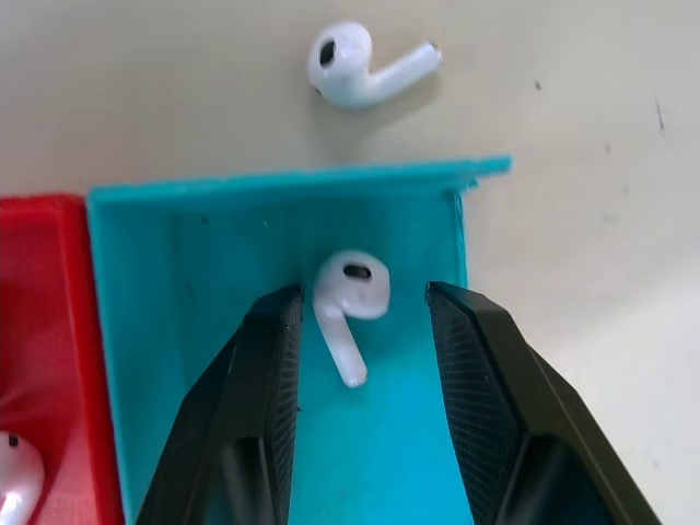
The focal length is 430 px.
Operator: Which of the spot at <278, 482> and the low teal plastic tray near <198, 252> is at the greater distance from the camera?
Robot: the low teal plastic tray near <198, 252>
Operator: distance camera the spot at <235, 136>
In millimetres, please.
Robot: 108 millimetres
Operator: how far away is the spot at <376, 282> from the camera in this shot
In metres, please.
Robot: 0.098 metres
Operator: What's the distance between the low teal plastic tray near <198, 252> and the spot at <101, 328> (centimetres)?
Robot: 2.9 centimetres
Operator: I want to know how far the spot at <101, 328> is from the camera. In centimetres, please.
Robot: 8.2 centimetres
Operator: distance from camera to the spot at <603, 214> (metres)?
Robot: 0.114 metres
